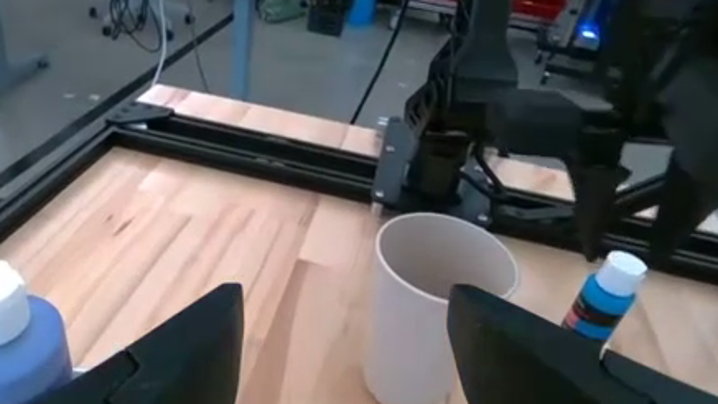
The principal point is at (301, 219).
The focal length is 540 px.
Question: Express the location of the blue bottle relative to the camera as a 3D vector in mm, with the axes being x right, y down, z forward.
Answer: [-113, 45, 200]

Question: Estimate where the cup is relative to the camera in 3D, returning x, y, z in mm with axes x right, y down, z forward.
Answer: [72, 50, 291]

